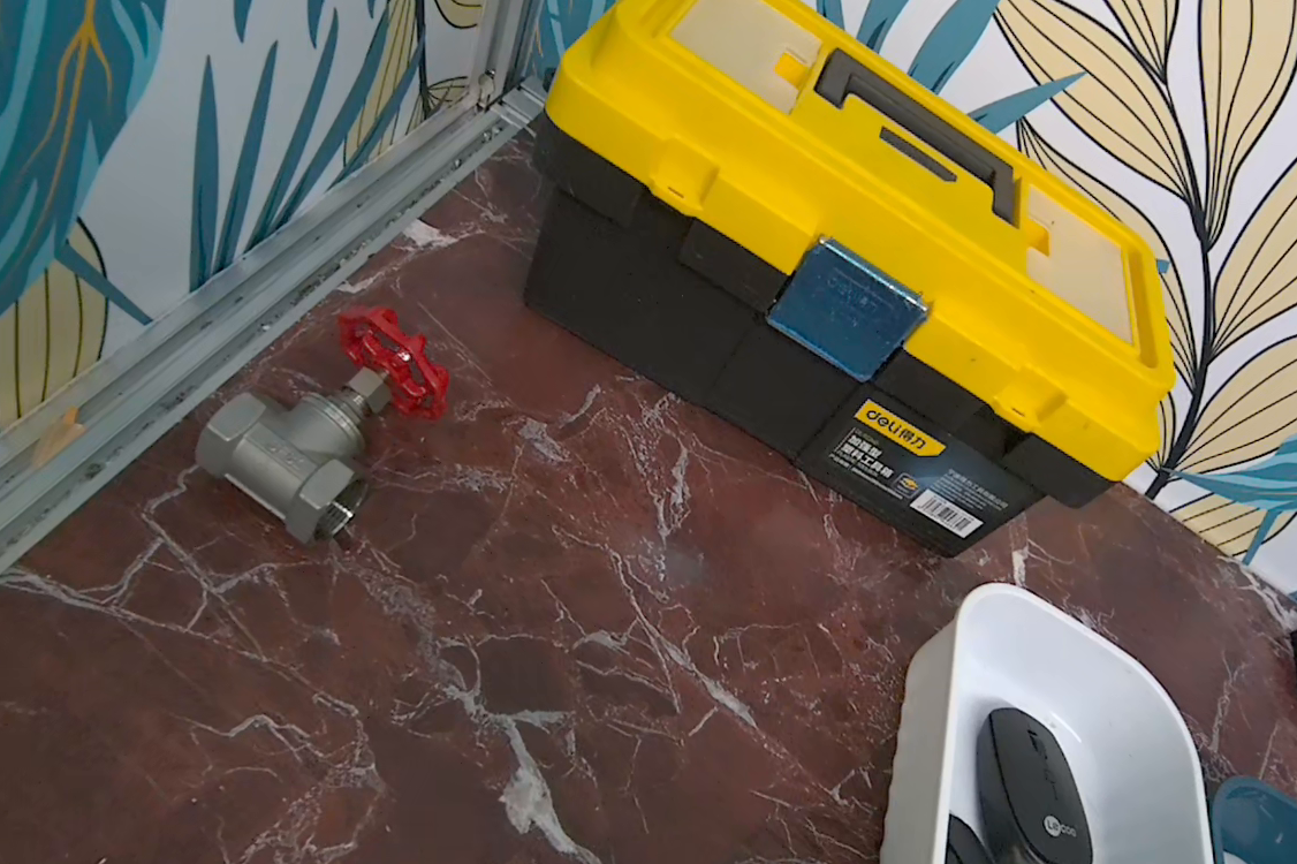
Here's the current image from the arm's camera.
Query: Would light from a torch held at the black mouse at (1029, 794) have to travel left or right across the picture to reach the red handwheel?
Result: Left
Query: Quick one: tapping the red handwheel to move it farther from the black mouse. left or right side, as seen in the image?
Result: Right
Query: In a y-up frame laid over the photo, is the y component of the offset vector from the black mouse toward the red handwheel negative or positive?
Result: Positive
